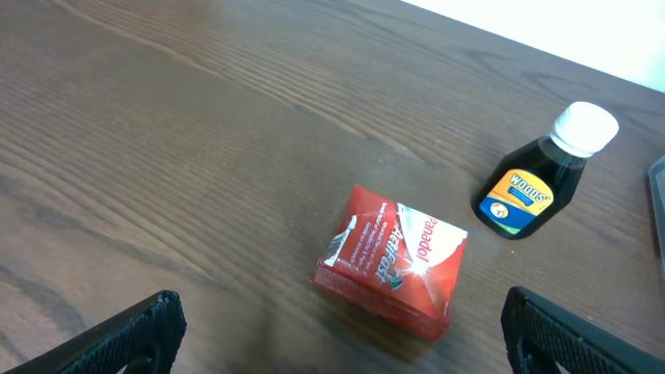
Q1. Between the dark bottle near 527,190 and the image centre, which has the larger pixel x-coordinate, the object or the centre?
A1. the object

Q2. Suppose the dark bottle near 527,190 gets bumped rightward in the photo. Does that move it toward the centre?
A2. no

